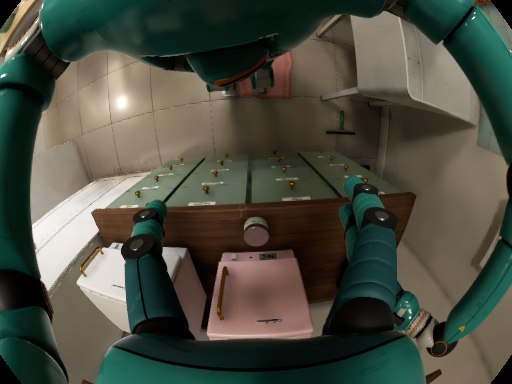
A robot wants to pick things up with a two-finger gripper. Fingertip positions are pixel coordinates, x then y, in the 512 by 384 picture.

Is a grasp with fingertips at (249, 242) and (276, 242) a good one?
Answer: No

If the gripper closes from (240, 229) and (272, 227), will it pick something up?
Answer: Yes

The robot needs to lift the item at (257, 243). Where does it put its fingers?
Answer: [[241, 229], [271, 229]]

